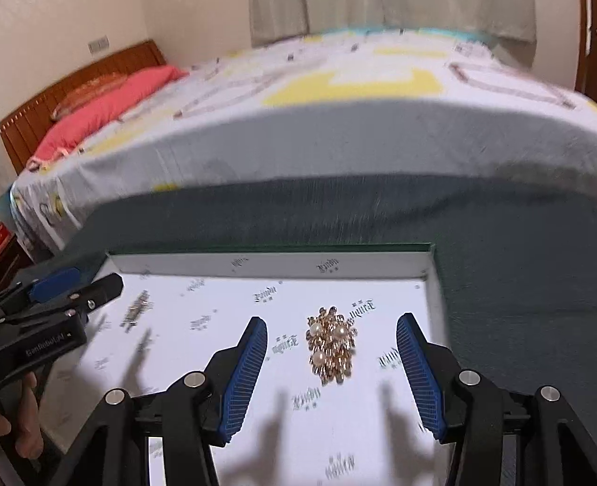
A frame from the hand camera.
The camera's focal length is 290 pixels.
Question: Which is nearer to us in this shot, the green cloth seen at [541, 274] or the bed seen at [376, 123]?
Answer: Between the green cloth seen at [541, 274] and the bed seen at [376, 123], the one closer to the camera is the green cloth.

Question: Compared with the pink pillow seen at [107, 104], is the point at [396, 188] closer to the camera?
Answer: Yes

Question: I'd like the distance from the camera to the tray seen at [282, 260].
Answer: The tray seen at [282, 260] has a depth from the camera of 22.1 cm.

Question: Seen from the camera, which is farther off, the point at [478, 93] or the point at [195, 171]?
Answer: Checking the point at [478, 93] against the point at [195, 171], the farther from the camera turns out to be the point at [195, 171].

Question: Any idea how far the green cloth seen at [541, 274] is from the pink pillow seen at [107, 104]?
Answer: The direct distance between the green cloth seen at [541, 274] and the pink pillow seen at [107, 104] works out to 149.3 cm.

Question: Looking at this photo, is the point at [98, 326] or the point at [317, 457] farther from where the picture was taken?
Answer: Checking the point at [98, 326] against the point at [317, 457], the farther from the camera turns out to be the point at [98, 326].

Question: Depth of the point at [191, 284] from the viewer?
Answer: In camera coordinates, the point at [191, 284] has a depth of 25.4 cm.

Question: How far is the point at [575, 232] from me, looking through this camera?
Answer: The point at [575, 232] sits 20.0 cm from the camera.

